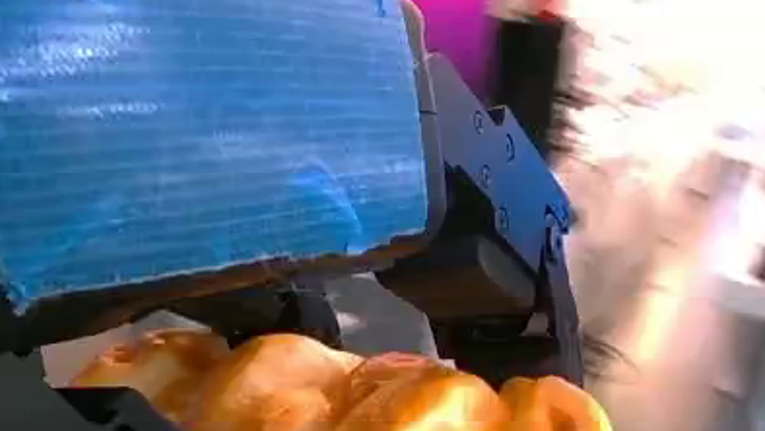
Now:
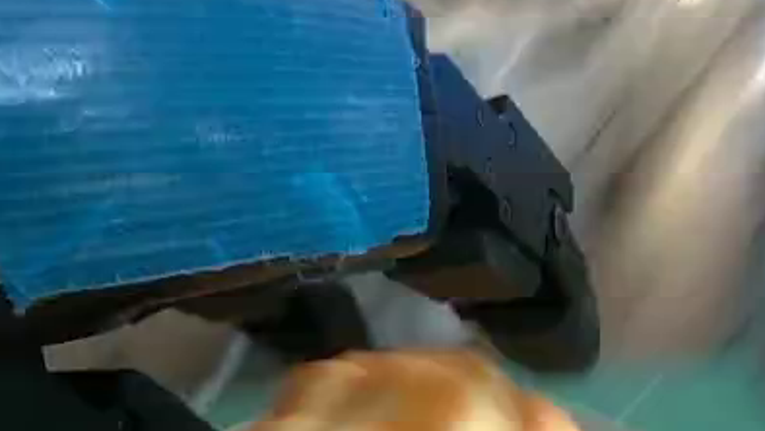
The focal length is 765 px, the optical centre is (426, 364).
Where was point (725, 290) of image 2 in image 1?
out of view
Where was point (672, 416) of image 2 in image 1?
out of view
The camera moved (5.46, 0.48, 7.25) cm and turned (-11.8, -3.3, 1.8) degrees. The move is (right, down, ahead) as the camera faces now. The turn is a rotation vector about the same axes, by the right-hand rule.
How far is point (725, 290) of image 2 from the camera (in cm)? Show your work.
Same point in image 1: out of view, so can't triangulate
Estimated depth ≈ 182.1 cm
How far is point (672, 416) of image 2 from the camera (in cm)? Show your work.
Same point in image 1: out of view, so can't triangulate
Estimated depth ≈ 41.4 cm
